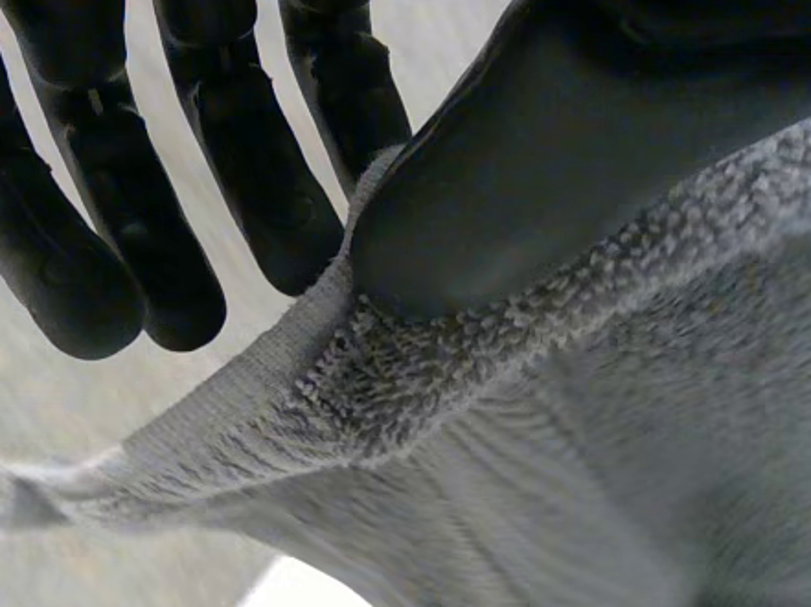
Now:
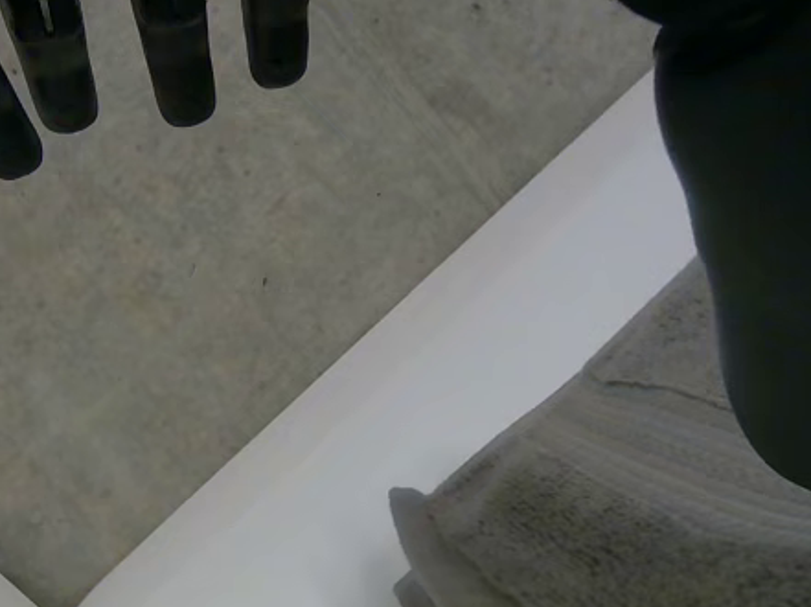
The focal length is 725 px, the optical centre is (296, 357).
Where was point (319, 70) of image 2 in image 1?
[226, 319]
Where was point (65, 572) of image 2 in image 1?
out of view
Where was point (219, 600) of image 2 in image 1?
out of view
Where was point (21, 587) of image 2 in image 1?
out of view
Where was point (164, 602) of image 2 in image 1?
out of view
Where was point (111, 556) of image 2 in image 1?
out of view
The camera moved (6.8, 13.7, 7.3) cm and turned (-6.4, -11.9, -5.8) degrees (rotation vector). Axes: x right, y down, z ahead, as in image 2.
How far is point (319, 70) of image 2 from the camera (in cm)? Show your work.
Same point in image 1: (226, 319)
Lens distortion: small
With the camera's turn undone = (226, 319) rotated by (6.4, 11.9, 5.8) degrees = (386, 237)
Shift in y = 237 - 70 = 167 px
Pixels from centre = 237 - 357 = -120 px
Depth = (focal length * move down - pixels from centre * move ahead) / shift = (725 * 13.7 - (-120) * 7.3) / 167 = (9932.5 - (-876)) / 167 = 10808.5 / 167 = 64.7 cm
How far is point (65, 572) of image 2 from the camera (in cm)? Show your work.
Same point in image 1: out of view, so can't triangulate
Depth by eye ~ 66.9 cm
